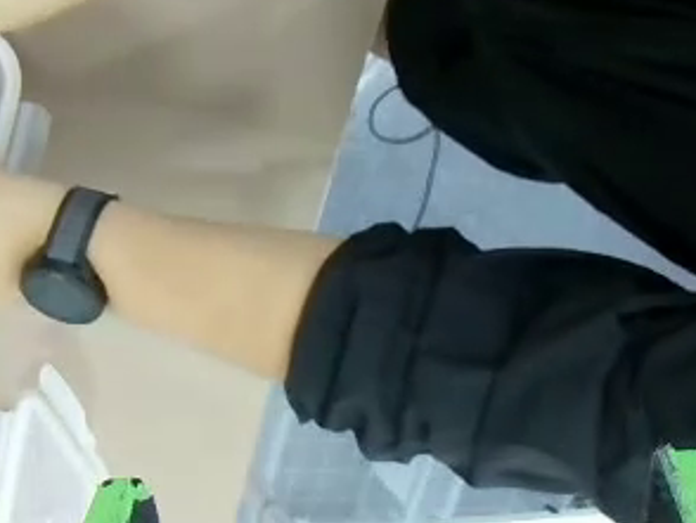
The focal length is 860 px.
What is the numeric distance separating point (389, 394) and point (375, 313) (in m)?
0.036

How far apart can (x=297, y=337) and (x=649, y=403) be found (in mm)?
154

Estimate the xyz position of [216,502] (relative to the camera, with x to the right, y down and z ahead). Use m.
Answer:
(-0.100, 0.180, 0.627)

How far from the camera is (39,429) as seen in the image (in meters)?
0.479

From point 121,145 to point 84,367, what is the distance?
14.9 cm

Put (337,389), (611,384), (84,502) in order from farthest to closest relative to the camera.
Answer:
1. (84,502)
2. (337,389)
3. (611,384)

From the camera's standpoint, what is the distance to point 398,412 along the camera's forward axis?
373 mm

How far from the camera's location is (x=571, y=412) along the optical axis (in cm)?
35.2

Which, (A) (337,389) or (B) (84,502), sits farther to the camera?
(B) (84,502)

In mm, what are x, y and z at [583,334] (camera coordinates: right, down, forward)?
(99, 31, 353)

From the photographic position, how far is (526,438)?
35.8 cm

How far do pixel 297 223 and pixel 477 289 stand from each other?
0.226m

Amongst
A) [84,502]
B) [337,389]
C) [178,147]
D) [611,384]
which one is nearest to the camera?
[611,384]

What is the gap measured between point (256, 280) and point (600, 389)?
156 millimetres

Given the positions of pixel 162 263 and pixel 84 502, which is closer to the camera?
pixel 162 263

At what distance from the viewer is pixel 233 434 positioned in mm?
611

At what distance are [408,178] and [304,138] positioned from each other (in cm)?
110.0

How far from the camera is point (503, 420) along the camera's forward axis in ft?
1.176

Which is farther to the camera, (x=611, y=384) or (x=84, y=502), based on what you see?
(x=84, y=502)

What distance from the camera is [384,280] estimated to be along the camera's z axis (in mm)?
373

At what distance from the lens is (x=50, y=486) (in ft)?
1.509

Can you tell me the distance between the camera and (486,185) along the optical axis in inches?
67.55

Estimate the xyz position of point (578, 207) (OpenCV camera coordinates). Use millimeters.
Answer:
(498, -120, 1824)
